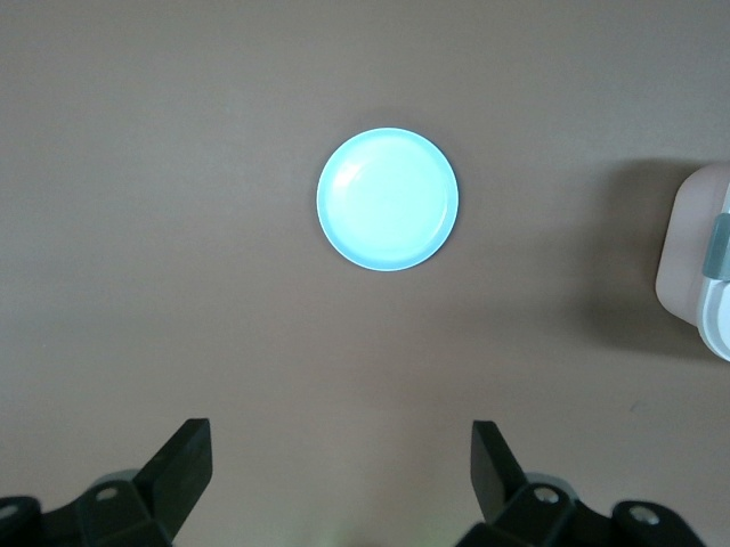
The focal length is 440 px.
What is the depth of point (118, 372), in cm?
67.5
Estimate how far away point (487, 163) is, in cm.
57.9
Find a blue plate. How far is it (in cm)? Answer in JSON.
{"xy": [386, 193], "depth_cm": 59.1}
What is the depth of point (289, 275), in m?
0.627
